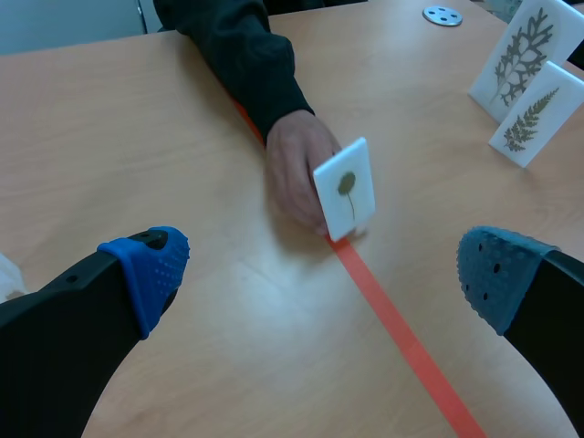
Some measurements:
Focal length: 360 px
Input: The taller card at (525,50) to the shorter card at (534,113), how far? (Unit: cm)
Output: 9.8
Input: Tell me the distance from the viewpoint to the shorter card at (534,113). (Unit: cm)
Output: 41.0
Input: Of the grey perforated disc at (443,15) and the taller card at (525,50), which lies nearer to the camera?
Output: taller card
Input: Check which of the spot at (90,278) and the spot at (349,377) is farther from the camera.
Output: spot at (349,377)
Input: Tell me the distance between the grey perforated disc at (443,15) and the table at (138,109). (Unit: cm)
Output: 57.1
